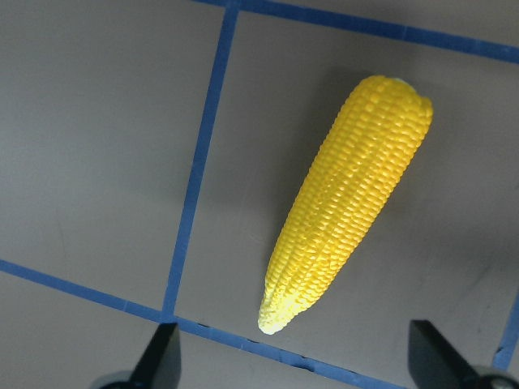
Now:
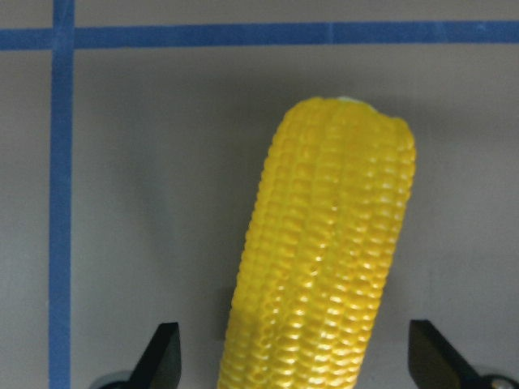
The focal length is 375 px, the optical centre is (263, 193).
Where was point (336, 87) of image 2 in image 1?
[398, 69]
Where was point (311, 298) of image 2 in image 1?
[349, 183]
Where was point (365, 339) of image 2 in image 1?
[372, 214]
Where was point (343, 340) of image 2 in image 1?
[360, 209]
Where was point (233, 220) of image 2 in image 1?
[311, 138]
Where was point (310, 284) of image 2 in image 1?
[351, 175]
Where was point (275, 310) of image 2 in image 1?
[329, 185]
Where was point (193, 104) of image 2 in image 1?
[305, 61]
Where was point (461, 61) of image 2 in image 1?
[484, 70]
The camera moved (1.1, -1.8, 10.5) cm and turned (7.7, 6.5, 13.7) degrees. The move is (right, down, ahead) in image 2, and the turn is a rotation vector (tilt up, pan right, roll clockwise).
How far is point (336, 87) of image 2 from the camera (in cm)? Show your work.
Same point in image 1: (398, 69)
Lens distortion: small
With the camera's turn undone = (398, 69) rotated by (-7.7, -6.5, -13.7) degrees = (323, 104)
Disparity in y = 104 − 87 = 17 px
Pixels from centre = 104 − 193 = -89 px
Depth = (focal length × move down − pixels from centre × move ahead) ÷ disparity = (375 × (-1.8) − (-89) × 10.5) ÷ 17 = (-675 − (-934.5)) ÷ 17 = 259.5 ÷ 17 = 15.3 cm
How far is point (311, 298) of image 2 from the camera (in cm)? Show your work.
Same point in image 1: (349, 183)
Lens distortion: small
With the camera's turn undone = (349, 183) rotated by (-7.7, -6.5, -13.7) degrees = (307, 218)
Disparity in y = 218 − 298 = -80 px
Pixels from centre = 218 − 193 = 25 px
Depth = (focal length × move down − pixels from centre × move ahead) ÷ disparity = (375 × (-1.8) − 25 × 10.5) ÷ (-80) = (-675 − 262.5) ÷ (-80) = -937.5 ÷ (-80) = 11.7 cm
